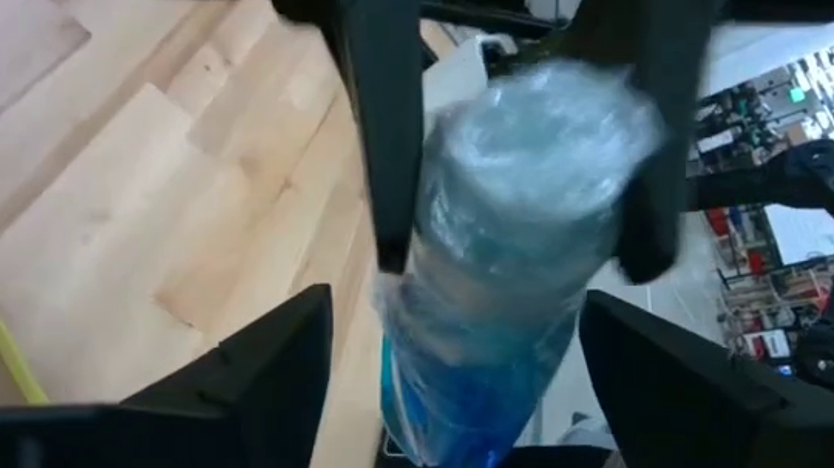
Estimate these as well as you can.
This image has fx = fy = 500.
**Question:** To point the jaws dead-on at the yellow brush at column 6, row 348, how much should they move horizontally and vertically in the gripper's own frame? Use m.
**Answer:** You'd move 0.230 m to the left and 0.098 m down.

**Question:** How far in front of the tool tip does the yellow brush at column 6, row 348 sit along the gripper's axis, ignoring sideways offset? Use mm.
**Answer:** 127 mm ahead.

